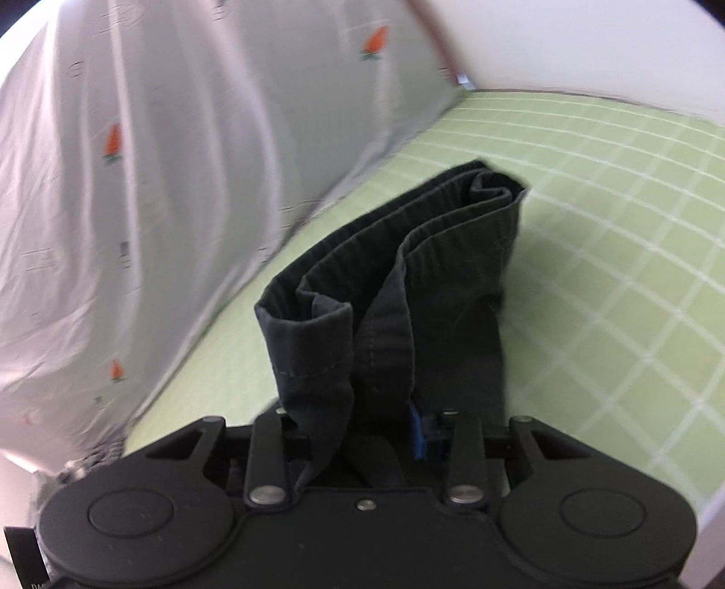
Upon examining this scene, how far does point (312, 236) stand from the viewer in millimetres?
555

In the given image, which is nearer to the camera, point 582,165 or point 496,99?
point 582,165

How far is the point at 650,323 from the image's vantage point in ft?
0.50

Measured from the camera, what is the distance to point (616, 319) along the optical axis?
0.561 ft

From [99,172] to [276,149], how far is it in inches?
12.77

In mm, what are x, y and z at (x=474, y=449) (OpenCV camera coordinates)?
(25, 32, 71)

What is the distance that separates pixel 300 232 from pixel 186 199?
0.22m

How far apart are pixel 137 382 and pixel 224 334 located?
311mm

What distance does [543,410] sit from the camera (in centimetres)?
17.5

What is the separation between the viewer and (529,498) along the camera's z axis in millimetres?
50

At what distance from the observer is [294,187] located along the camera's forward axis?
55.6cm

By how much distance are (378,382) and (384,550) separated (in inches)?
3.27

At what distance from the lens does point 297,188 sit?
1.832 feet

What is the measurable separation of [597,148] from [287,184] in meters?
0.47

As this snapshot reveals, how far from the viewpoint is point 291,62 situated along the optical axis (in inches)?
16.60

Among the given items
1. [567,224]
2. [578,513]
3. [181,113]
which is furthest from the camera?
[181,113]

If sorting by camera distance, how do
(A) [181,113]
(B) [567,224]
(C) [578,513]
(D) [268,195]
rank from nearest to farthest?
(C) [578,513] < (B) [567,224] < (A) [181,113] < (D) [268,195]

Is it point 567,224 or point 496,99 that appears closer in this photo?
point 567,224

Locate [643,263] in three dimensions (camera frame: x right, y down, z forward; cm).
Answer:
(19.0, -3.1, 17.5)

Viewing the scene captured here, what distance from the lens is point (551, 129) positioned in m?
0.32

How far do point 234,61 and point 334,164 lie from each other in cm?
25.6

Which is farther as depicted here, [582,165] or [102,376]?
[102,376]

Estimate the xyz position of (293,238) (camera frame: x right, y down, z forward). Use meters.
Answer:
(-0.134, -0.131, 0.607)
